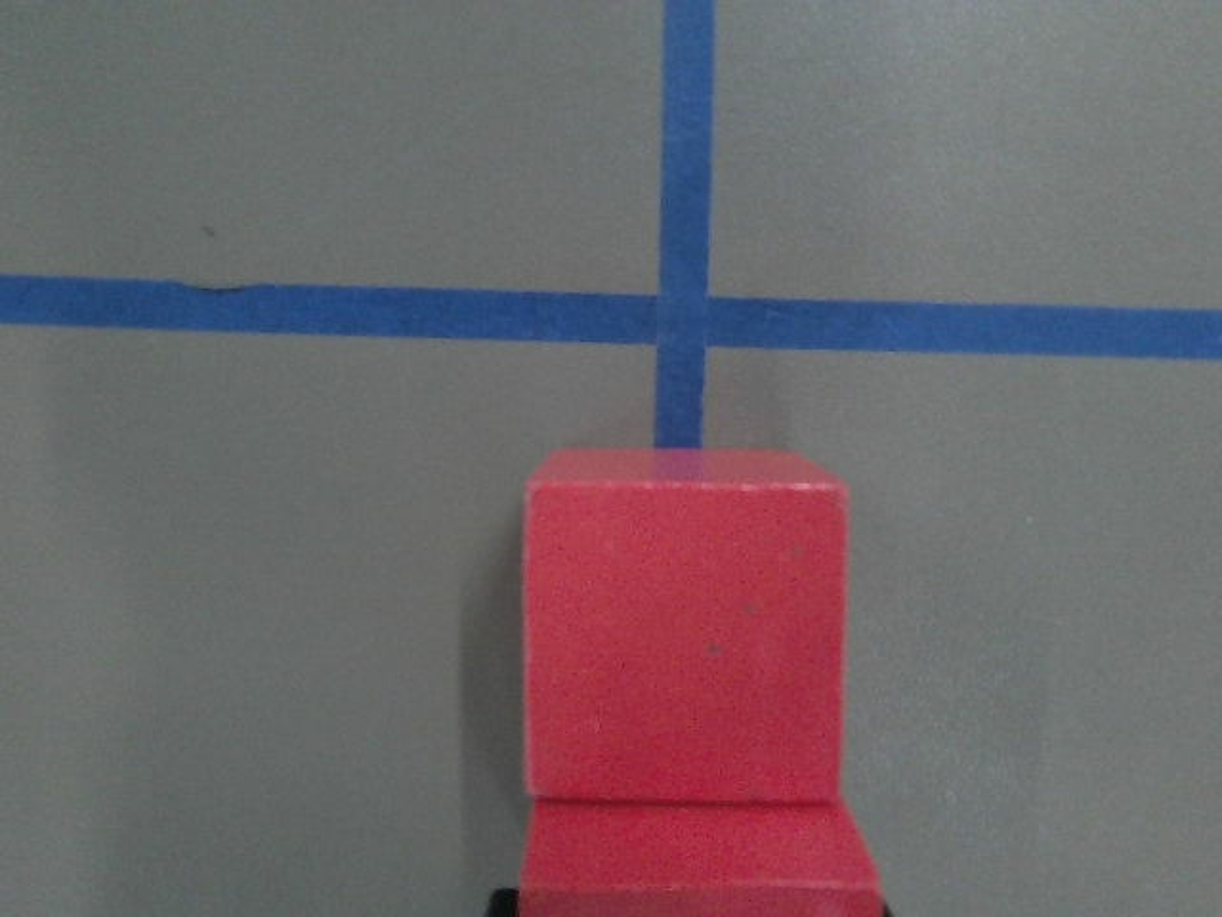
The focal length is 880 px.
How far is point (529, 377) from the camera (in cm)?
18.2
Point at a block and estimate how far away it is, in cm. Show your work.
Pixel: (684, 572)
Endpoints: (526, 626), (842, 626)
Size in pixels = 842 - 526 = 316 px
Physical size ≈ 4.9 cm
Distance from the camera = focal length × physical size / size in pixels = 880 × 4.9 / 316 = 13.6 cm
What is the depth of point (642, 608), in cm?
13.7
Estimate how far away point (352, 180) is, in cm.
17.8
